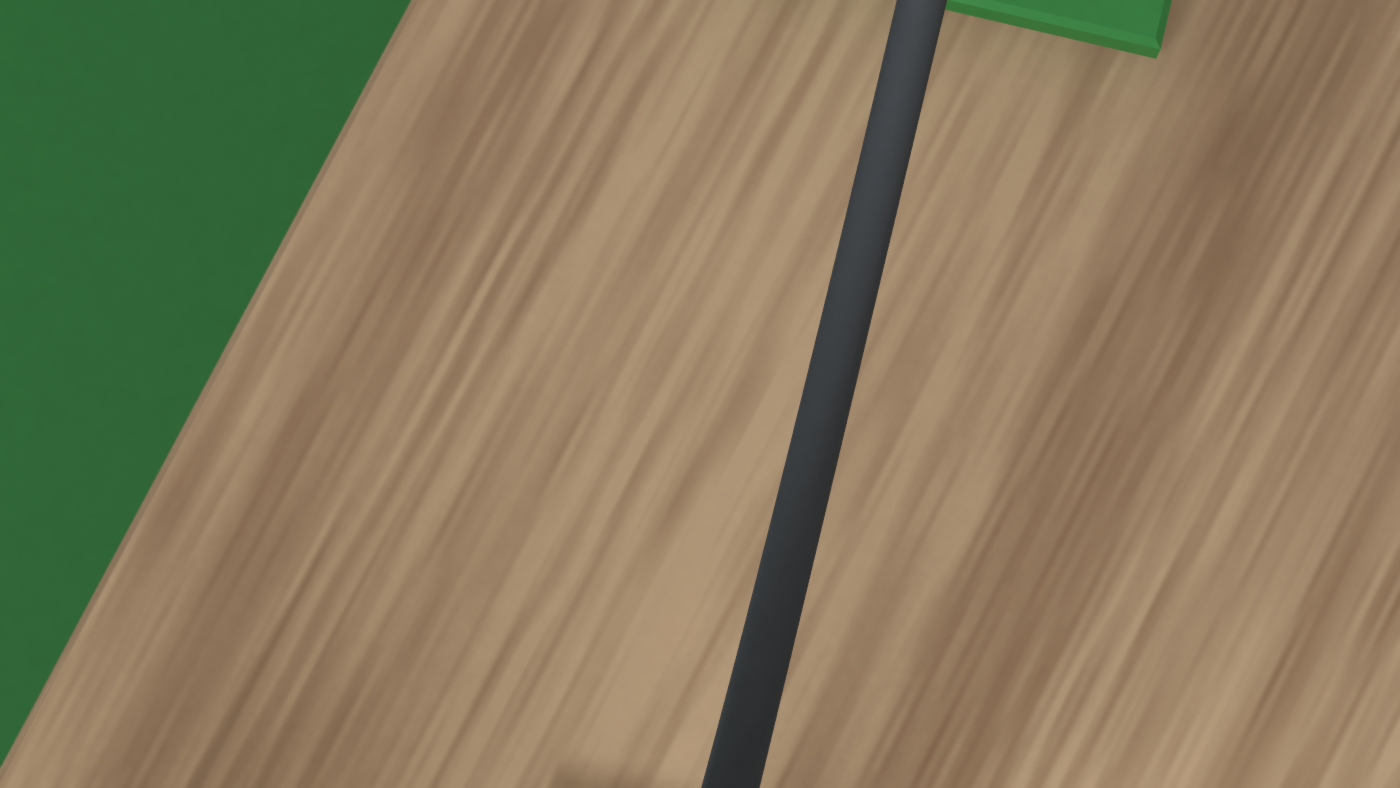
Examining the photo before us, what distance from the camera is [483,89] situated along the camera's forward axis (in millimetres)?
1106

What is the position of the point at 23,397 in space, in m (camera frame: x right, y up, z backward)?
(-0.318, -0.002, -2.030)

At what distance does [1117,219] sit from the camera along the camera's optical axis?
3.612ft

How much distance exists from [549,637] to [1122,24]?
21.2cm

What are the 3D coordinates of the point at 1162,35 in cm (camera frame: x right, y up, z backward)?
(11.7, 9.1, -109.4)

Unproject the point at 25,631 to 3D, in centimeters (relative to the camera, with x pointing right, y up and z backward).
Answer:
(-31.5, -11.1, -201.4)

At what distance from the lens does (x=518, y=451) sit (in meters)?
1.093

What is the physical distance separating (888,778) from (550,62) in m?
0.202

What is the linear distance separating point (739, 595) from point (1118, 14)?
0.175m

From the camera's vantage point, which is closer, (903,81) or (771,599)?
(771,599)

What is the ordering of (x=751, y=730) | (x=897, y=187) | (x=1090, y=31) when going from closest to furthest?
1. (x=751, y=730)
2. (x=897, y=187)
3. (x=1090, y=31)

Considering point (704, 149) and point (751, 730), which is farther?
point (704, 149)

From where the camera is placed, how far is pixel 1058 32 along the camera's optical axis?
110.2cm

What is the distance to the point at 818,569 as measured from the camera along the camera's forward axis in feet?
3.571

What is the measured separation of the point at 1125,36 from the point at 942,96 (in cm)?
4.9

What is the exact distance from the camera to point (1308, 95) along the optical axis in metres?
1.105

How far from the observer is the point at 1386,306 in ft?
3.601

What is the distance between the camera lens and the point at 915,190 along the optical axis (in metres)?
1.102

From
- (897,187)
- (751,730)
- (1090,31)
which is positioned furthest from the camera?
(1090,31)

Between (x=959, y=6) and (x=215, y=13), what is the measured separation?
1004 millimetres

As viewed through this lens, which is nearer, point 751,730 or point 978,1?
point 751,730

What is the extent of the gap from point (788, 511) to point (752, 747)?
8.3 centimetres

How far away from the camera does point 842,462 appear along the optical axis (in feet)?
3.584
